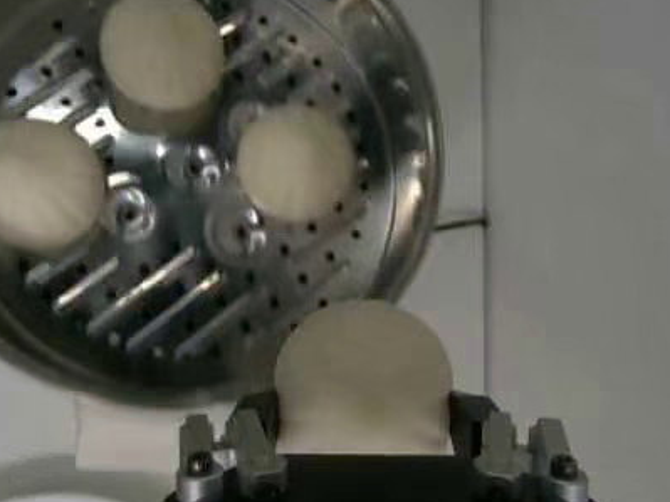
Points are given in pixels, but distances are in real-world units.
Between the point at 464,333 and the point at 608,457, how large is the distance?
19.3 centimetres

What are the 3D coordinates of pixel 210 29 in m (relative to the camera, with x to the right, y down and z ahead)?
(-0.080, -0.142, 0.359)

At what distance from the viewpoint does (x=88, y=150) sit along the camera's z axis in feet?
1.092

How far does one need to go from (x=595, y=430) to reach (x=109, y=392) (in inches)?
13.16

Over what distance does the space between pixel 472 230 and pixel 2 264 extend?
1.383 ft

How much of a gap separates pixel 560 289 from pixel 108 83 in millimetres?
377

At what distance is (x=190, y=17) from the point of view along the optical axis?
351mm

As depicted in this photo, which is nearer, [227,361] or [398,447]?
[398,447]

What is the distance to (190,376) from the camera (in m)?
0.342

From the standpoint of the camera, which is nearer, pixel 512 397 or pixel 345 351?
pixel 345 351

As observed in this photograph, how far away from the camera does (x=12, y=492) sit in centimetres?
43.7

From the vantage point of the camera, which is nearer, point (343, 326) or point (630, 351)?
point (343, 326)

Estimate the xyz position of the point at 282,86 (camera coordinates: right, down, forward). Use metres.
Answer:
(-0.037, -0.117, 0.396)

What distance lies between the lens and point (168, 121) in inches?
14.65

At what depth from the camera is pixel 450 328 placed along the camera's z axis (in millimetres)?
549

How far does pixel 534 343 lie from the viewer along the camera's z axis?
1.581 ft

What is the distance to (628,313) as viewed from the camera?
1.243 feet
